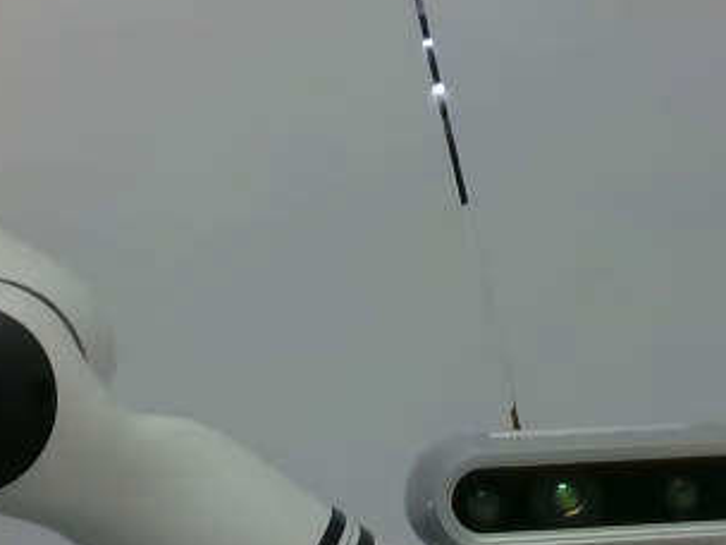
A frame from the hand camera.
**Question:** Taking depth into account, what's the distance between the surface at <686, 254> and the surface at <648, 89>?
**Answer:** Approximately 10.3 centimeters.

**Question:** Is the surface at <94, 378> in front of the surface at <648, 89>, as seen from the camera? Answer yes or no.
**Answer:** Yes

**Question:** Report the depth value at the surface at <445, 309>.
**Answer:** Approximately 86.8 centimeters.

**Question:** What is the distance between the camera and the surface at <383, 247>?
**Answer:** Somewhere near 87.0 centimeters.

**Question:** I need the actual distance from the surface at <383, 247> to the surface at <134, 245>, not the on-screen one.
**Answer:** My estimate is 14.8 centimeters.

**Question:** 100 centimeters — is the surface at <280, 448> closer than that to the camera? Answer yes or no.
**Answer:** Yes

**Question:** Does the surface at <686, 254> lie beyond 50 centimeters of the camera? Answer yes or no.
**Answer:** Yes

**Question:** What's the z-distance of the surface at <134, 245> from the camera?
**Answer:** 87.2 centimeters from the camera.

